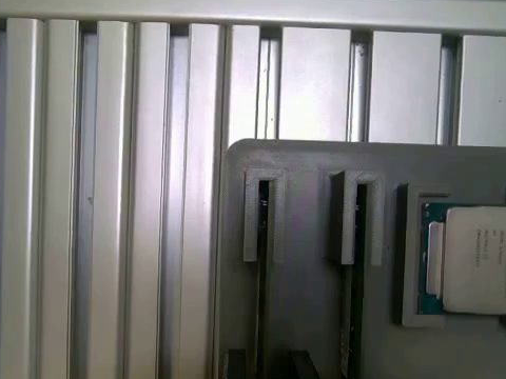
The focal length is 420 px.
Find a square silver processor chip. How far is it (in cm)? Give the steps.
Pixel: (491, 248)
Edge pixels: (489, 314), (493, 207)
Apparent span = sqrt((493 - 489)^2 + (314 - 207)^2) = 107 px
Actual span ≈ 4.2 cm
Distance from the camera = focal length * actual span / apparent span = 420 * 4.2 / 107 = 16.5 cm
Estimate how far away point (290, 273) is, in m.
0.17
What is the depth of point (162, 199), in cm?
18.3
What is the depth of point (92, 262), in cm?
18.4
